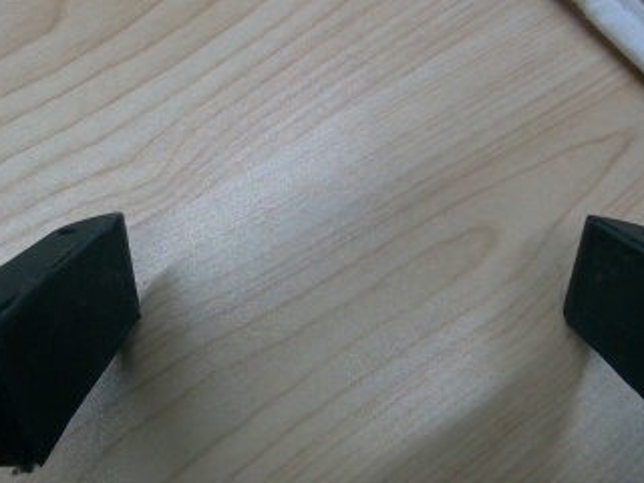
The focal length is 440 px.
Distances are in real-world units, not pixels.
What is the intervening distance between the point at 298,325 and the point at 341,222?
26mm

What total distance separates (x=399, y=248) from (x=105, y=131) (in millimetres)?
80

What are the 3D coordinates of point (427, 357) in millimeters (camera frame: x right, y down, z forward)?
(23, 25, 93)

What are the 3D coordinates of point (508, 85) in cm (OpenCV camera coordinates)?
(5.1, -4.3, 11.9)

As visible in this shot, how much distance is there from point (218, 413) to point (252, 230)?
41 millimetres

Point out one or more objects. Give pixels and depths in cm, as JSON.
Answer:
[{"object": "pale grained wooden table", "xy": [316, 202], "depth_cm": 10.6}]

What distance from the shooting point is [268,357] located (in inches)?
3.66

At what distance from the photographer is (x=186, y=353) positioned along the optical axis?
93mm

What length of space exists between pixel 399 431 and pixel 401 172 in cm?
6.0

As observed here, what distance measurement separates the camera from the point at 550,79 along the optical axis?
120mm

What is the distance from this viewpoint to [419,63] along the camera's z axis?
4.78 inches

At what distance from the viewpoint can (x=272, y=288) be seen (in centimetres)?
9.8

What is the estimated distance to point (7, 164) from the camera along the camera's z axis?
0.354ft

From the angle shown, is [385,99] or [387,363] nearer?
[387,363]

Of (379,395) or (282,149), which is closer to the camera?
(379,395)

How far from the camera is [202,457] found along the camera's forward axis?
0.281ft

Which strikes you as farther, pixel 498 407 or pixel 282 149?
pixel 282 149

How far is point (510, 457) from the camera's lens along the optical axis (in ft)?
0.283
